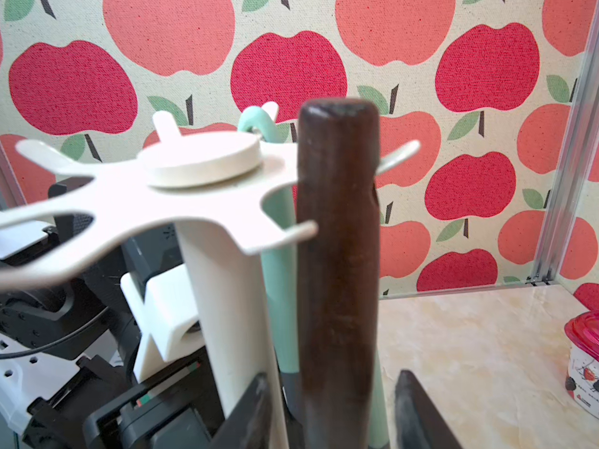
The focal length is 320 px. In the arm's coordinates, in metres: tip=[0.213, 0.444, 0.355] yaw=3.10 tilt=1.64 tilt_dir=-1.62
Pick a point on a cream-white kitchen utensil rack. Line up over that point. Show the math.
Cream-white kitchen utensil rack: at (196, 163)
Where the gripper would land: (331, 390)
Error right in the image ~ -0.028 m
Error up in the image ~ -0.006 m, ignoring height (the point only appears above the landing spot because of the viewpoint)
Image right, in the arm's axes = (cos(yaw), sin(yaw)) = (cos(3.10), sin(3.10)) = (-0.999, 0.042)
Image up, in the arm's axes = (-sin(yaw), cos(yaw)) = (-0.042, -0.999)
Move = error right * image right + error up * image up = -0.028 * (-0.999, 0.042) + (-0.006) * (-0.042, -0.999) = (0.028, 0.005) m
Target = tip + move = (0.213, 0.444) + (0.028, 0.005) = (0.241, 0.449) m
Length of the move = sqrt(0.028**2 + 0.005**2) = 0.028 m
Lined up already (within 0.02 m)? 0.028 >= 0.02, so no
